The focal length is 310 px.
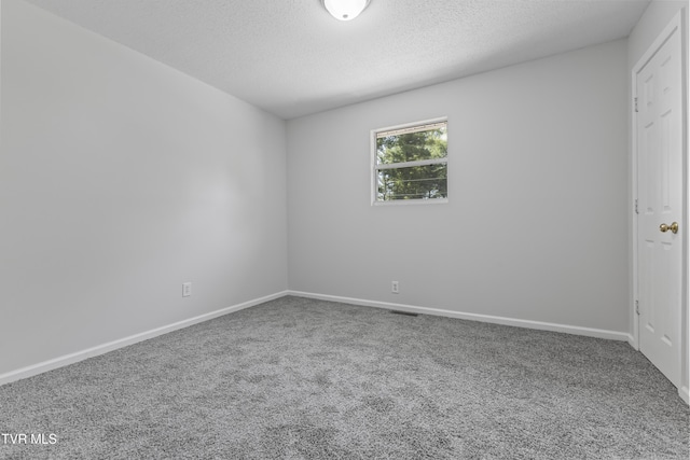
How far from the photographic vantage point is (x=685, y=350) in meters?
1.73

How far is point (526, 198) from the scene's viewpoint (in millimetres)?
2953

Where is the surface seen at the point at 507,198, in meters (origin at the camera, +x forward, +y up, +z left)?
(3.04, 0.30, -1.58)

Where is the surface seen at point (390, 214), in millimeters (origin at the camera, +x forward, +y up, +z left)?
(3693, 178, -540)

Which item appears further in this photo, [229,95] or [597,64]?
[229,95]

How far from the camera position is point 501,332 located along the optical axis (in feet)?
9.33

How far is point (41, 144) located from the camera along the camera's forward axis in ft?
7.09

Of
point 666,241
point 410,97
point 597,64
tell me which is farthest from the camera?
point 410,97

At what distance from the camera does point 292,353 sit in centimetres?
242

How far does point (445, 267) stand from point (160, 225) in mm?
2876

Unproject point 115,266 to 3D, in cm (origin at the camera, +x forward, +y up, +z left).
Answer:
(257, -30, 188)

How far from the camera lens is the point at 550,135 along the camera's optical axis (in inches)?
112

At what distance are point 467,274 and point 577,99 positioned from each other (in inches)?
72.5

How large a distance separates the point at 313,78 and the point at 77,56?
6.27ft

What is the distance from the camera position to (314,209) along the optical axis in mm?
4254

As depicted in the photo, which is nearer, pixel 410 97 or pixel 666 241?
pixel 666 241

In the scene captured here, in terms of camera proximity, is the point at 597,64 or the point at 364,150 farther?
the point at 364,150

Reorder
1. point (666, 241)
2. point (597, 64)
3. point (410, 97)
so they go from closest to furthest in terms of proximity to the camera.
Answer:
1. point (666, 241)
2. point (597, 64)
3. point (410, 97)

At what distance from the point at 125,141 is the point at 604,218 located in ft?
13.5

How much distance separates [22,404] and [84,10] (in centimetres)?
255

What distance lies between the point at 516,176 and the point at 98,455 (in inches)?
137

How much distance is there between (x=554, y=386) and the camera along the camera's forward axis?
1.88 m

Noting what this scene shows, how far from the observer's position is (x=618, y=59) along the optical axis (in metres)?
2.59
